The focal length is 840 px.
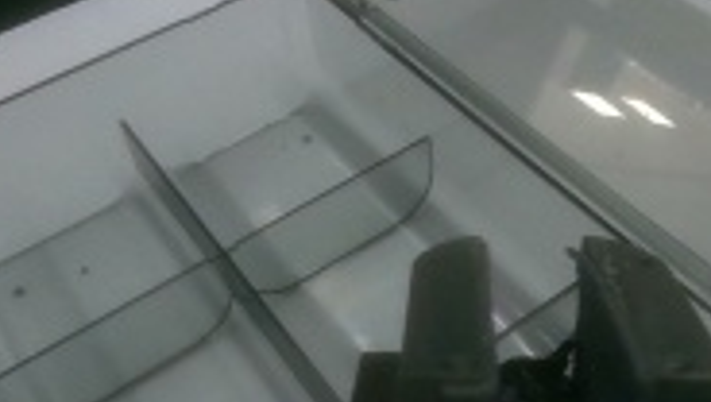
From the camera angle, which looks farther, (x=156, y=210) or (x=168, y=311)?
(x=156, y=210)

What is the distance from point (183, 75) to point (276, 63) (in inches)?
1.09

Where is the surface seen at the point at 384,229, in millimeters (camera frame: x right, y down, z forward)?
(9, 8, 231)

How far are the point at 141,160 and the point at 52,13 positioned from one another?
0.384 feet

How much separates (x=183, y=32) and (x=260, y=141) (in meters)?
0.04

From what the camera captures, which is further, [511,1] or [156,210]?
[511,1]

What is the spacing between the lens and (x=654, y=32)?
0.27 metres

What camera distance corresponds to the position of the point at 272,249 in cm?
21.1

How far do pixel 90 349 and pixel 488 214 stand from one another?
0.10 m

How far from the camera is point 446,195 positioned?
0.751 ft

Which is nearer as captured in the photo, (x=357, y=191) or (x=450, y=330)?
(x=450, y=330)

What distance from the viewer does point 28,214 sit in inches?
9.49

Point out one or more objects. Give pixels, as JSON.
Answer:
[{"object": "clear plastic box", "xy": [86, 268]}]

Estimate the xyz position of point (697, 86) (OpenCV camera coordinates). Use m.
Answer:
(0.106, -0.036, 0.252)

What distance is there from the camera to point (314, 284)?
0.732 feet

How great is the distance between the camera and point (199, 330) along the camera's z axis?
214 mm

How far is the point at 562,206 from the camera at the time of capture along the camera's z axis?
0.582 feet

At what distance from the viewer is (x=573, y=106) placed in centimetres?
25.2
